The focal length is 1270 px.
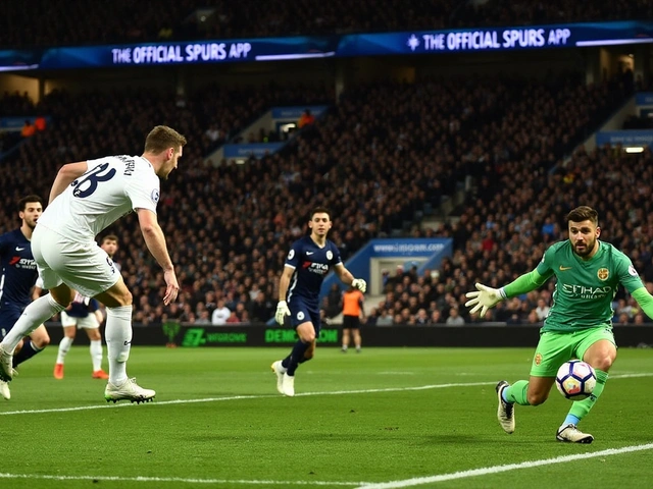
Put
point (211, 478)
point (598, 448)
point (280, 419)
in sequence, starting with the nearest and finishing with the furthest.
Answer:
point (211, 478)
point (598, 448)
point (280, 419)

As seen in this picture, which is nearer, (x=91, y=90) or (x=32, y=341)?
(x=32, y=341)

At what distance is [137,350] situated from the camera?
34.3m

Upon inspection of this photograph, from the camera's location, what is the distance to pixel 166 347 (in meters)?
36.8

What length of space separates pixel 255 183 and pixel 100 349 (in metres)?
25.5

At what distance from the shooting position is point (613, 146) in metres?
42.5

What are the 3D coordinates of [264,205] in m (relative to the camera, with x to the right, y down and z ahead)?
(-2.16, -1.38, 44.50)

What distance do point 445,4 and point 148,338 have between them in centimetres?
1805

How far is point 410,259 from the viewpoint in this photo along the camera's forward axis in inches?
1626

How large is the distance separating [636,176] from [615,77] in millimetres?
7713

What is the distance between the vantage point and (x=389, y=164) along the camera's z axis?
4469 centimetres

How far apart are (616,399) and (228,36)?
119 feet

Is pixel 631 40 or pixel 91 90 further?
pixel 91 90

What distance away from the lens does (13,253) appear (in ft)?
52.4

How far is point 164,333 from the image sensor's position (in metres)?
37.8

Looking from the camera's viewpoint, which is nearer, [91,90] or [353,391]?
[353,391]

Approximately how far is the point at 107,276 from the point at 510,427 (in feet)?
12.3

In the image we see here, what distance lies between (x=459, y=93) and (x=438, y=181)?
531 centimetres

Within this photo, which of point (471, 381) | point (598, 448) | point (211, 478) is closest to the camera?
point (211, 478)

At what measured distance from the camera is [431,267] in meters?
39.8

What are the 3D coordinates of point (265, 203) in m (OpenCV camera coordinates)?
(-2.13, -1.45, 44.59)

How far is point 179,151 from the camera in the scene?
440 inches

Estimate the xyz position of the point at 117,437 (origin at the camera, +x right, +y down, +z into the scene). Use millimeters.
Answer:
(-1754, 1625, 10680)
